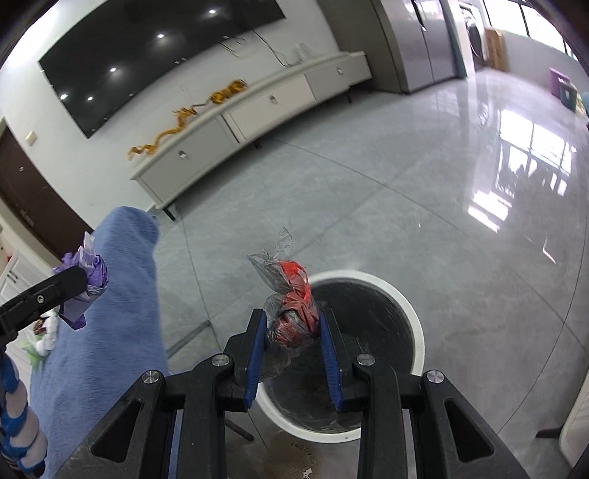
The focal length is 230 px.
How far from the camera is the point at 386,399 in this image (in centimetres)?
5.5

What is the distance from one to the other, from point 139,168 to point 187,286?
0.791 metres

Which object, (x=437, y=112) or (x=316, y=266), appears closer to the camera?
(x=316, y=266)

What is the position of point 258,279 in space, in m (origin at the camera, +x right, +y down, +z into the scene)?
(-0.119, 0.133, 0.767)

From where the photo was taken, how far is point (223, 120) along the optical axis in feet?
3.939

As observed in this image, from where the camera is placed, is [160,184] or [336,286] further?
[160,184]

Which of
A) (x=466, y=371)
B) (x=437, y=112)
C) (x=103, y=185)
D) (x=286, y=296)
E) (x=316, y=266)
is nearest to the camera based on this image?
(x=286, y=296)

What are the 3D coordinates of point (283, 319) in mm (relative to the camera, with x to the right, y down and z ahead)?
(-6, 41, 115)

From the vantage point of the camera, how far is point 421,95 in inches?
51.54

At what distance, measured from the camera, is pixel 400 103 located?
1.297m

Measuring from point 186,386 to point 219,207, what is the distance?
1.201 meters

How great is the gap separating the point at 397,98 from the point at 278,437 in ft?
6.436

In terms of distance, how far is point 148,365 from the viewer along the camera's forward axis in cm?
23.1

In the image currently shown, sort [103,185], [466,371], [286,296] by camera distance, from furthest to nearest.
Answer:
[103,185] > [466,371] > [286,296]

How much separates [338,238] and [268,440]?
0.637 metres

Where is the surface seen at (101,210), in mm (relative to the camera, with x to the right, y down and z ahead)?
(-1419, -250, 1269)

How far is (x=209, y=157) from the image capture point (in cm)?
127.9

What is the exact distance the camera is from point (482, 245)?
0.527 m

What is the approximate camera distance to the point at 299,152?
125.6 centimetres

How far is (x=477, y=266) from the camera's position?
500 mm

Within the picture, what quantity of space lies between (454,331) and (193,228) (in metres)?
1.215

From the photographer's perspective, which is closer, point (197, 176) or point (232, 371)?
point (232, 371)

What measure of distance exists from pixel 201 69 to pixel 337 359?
172.5 centimetres
